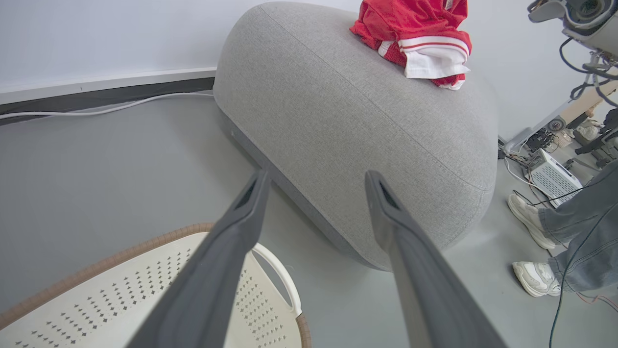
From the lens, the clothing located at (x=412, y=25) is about 38.7 cm away.
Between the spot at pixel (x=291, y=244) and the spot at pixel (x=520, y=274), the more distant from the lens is the spot at pixel (x=520, y=274).
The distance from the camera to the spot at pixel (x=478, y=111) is 48.2 cm.
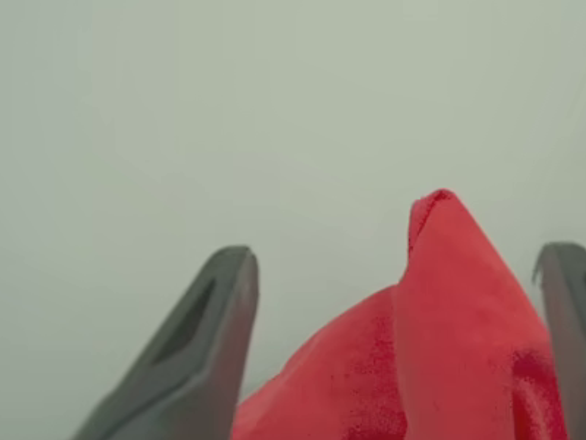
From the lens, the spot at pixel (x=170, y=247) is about 46.8 cm away.
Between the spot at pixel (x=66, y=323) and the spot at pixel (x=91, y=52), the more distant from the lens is the spot at pixel (x=66, y=323).
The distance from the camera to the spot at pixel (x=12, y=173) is 41.9 cm.
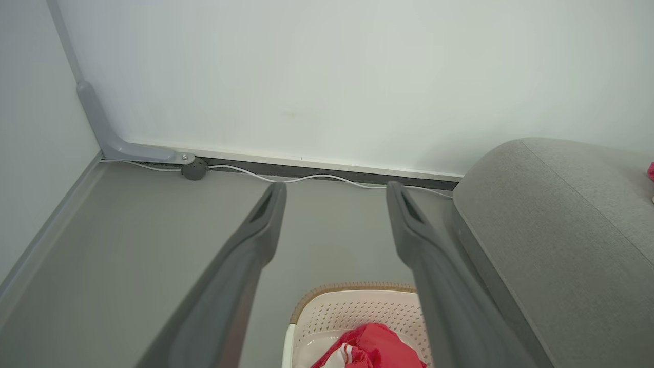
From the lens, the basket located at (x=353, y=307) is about 42.4 cm away.
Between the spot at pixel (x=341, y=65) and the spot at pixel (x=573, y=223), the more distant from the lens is the spot at pixel (x=341, y=65).
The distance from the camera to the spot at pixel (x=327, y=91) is 57.3 cm.
